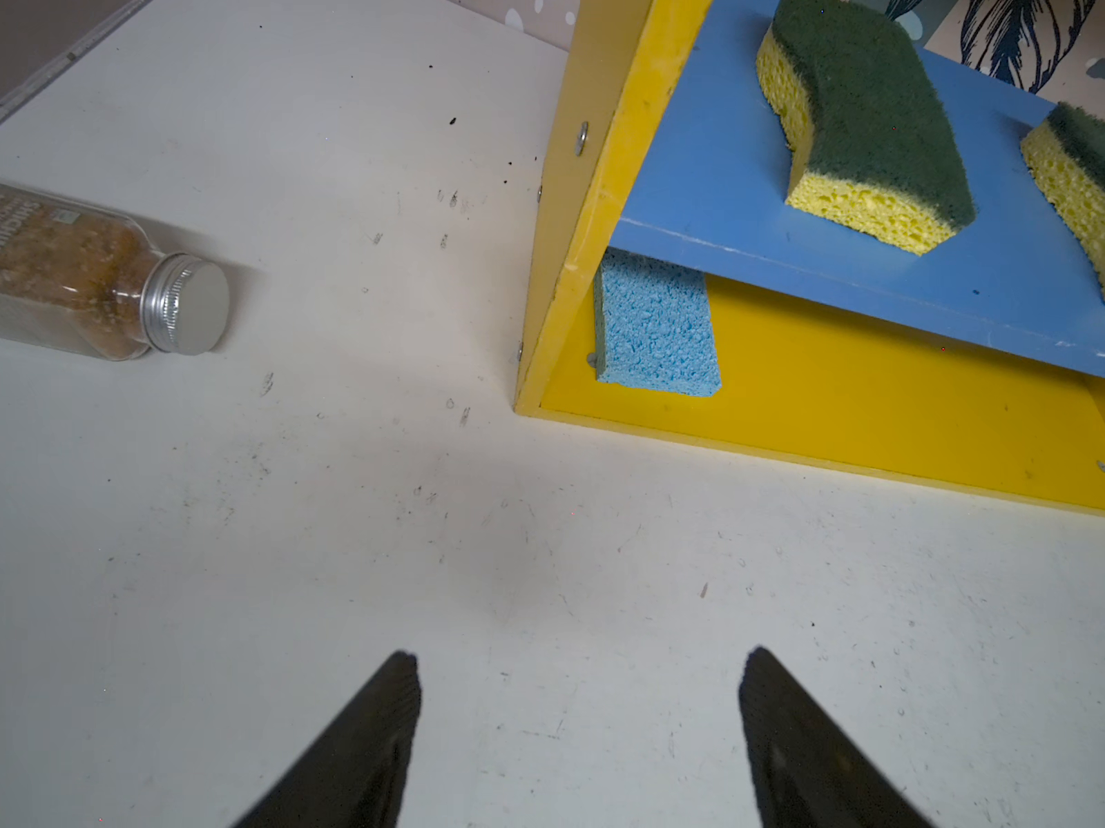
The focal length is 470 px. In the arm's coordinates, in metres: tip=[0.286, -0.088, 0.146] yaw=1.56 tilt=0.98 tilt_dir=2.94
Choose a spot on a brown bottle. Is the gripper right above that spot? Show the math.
Brown bottle: pixel (60, 287)
Going straight down, the gripper lands at: (487, 670)
Gap right in the picture: about -0.185 m
Gap up in the picture: about 0.126 m
Picture right, in the arm's axes = (cos(yaw), sin(yaw)) = (cos(1.56), sin(1.56)) = (0.011, 1.000)
Picture up, in the arm's axes = (-sin(yaw), cos(yaw)) = (-1.000, 0.011)
Move = gap right * picture right + gap up * picture up = -0.185 * (0.011, 1.000) + 0.126 * (-1.000, 0.011) = (-0.128, -0.184) m
Goal = tip + move = (0.286, -0.088) + (-0.128, -0.184) = (0.158, -0.272) m
Length of the move = sqrt((-0.128)^2 + (-0.184)^2) = 0.224 m
Lined up (within 0.02 m)? 0.224 >= 0.02, so no
